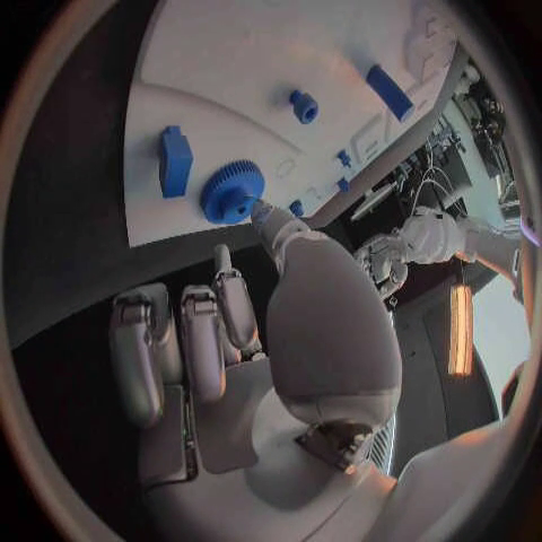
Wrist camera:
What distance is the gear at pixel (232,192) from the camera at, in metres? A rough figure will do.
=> 0.12m
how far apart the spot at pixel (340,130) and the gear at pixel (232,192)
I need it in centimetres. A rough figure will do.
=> 13cm
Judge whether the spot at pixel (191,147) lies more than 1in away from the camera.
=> Yep
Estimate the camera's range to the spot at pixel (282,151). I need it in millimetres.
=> 132mm
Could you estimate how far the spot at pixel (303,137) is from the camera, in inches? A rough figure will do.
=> 5in
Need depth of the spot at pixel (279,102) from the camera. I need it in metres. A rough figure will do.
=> 0.08m
